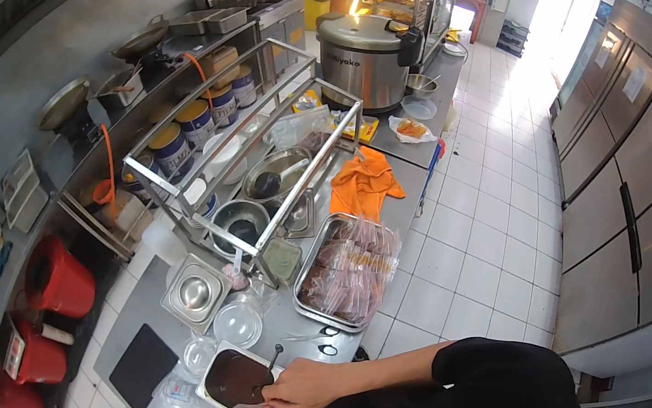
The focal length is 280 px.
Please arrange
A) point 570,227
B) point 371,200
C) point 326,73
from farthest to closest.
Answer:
1. point 570,227
2. point 326,73
3. point 371,200

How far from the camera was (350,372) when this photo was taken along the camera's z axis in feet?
1.233

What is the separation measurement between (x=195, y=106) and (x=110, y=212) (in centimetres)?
106.5

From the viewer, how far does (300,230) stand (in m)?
0.877

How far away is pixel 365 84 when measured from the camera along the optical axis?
3.523ft

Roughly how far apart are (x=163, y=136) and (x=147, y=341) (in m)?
1.773

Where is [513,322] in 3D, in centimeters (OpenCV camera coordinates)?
(122.4, 74.1, 142.0)

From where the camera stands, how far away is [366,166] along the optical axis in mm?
921

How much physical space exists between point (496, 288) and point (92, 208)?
3.023 metres

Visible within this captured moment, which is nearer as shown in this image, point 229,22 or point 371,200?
point 371,200

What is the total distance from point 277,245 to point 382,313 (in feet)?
3.274

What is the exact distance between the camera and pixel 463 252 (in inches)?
68.85

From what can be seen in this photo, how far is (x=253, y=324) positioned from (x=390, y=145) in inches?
32.11

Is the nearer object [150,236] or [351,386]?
[351,386]

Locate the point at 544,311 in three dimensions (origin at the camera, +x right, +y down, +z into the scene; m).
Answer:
(1.567, 0.727, 1.461)

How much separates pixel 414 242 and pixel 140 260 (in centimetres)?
197.8

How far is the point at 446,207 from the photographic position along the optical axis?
1920 millimetres

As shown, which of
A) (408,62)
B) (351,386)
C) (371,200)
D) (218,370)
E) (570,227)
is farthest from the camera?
(570,227)

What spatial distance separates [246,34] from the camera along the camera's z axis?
6.840 feet

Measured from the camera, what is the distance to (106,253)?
1.513 metres

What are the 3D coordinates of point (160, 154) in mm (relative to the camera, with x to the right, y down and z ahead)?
(-1259, -404, 1866)

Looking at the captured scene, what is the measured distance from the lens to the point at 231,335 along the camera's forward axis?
64.6cm
